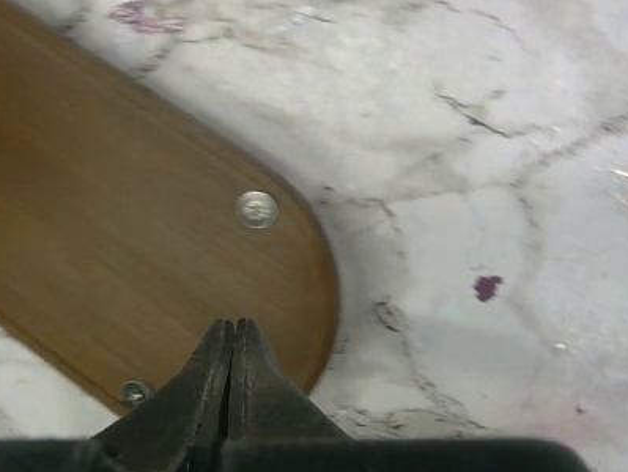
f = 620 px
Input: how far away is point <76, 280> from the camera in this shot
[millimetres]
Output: 203 millimeters
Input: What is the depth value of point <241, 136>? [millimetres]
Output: 211 millimeters
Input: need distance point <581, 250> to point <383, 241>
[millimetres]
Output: 61 millimeters
